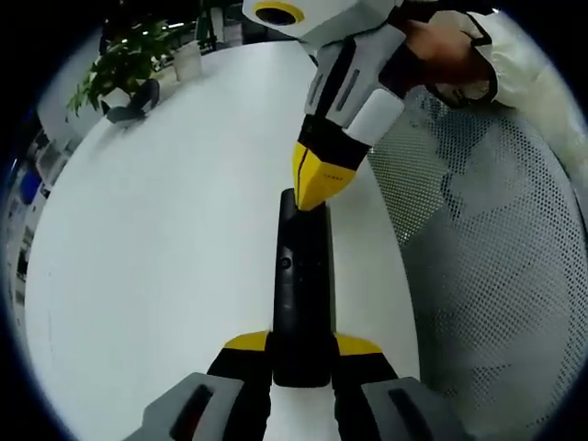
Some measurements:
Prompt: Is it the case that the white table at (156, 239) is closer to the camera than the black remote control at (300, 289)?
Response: No

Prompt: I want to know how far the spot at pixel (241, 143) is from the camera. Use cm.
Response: 21.0cm

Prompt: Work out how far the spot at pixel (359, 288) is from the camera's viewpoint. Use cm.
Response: 14.1cm

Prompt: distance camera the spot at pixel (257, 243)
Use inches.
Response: 6.1in

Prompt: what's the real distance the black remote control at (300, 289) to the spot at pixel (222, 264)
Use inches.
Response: 2.7in

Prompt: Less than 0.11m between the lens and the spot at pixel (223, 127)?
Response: No

